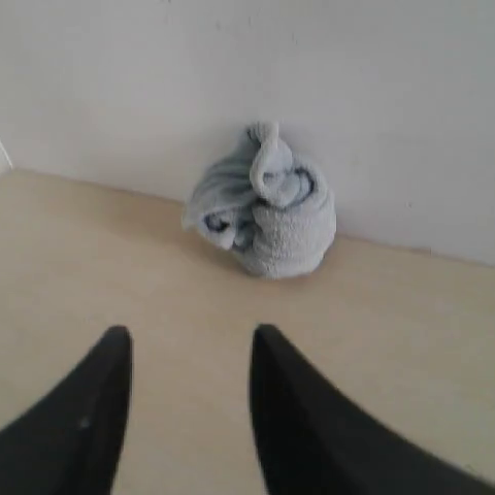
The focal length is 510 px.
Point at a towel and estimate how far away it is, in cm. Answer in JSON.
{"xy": [262, 203], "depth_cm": 55.5}
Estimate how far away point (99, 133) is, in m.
0.807
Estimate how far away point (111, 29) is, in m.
0.654
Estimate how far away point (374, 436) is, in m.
0.074
